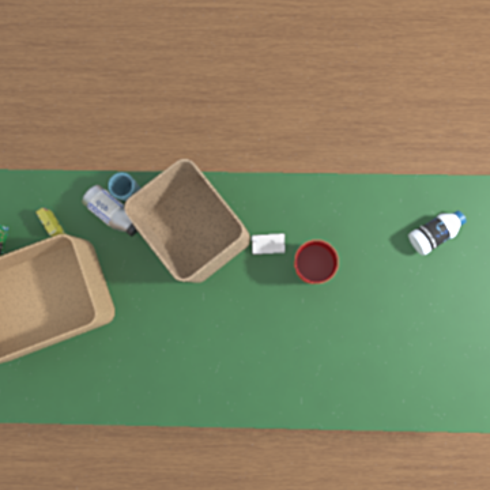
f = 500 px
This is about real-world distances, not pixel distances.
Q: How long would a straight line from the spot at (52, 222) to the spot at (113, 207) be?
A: 13.6 cm
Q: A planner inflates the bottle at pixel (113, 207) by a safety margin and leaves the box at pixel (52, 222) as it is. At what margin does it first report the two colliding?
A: 7.2 cm
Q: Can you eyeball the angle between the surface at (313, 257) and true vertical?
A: 90 deg
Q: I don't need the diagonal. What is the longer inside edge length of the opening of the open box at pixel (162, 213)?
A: 18.4 cm
